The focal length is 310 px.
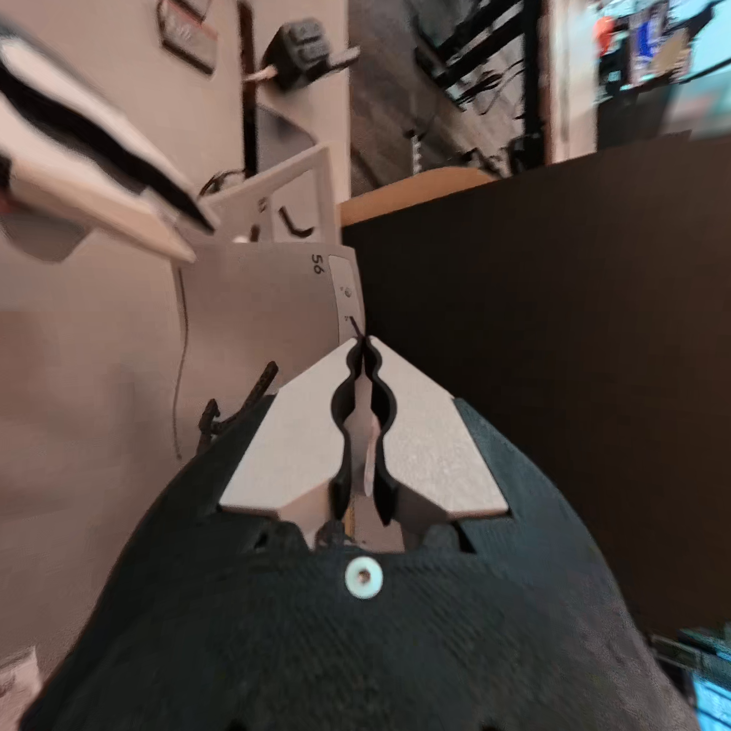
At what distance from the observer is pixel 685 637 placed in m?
3.582

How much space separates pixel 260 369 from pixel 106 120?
0.472 feet

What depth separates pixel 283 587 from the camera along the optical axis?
1.92 inches

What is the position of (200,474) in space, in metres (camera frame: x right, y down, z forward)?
(-0.038, 0.025, 0.071)

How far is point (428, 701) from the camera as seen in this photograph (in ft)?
0.126

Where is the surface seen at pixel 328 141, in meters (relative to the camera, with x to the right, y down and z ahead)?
(-0.058, -0.351, 0.480)

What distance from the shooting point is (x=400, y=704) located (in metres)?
0.038

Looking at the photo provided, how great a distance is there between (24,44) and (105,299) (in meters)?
0.203

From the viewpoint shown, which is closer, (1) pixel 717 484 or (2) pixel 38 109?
(2) pixel 38 109

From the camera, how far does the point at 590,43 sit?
5.316ft

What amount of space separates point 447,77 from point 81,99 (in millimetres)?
2439

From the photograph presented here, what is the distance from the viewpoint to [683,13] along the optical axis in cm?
329.6

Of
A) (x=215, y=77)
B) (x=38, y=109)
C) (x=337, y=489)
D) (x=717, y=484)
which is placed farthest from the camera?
(x=215, y=77)

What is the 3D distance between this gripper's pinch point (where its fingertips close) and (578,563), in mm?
116

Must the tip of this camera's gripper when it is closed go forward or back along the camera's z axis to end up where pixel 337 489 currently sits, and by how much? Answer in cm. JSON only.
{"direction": "back", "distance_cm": 8.2}

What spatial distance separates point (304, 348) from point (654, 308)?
0.626 ft

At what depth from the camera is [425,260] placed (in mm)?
176

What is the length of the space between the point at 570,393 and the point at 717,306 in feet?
0.263

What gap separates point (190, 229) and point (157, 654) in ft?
0.773

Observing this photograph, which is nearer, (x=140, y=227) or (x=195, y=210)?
(x=140, y=227)

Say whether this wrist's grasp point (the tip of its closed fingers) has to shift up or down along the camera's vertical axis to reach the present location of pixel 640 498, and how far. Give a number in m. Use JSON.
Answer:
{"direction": "down", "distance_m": 0.088}

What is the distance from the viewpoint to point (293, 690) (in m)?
0.039

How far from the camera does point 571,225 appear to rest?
0.160m

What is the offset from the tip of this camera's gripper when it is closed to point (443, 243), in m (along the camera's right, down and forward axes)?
(0.044, -0.054, 0.020)

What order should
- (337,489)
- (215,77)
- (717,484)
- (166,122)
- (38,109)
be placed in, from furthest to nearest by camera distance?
1. (215,77)
2. (166,122)
3. (717,484)
4. (38,109)
5. (337,489)

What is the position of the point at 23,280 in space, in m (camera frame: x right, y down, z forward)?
(-0.289, -0.072, 0.259)

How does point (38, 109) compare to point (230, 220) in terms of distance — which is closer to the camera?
point (38, 109)
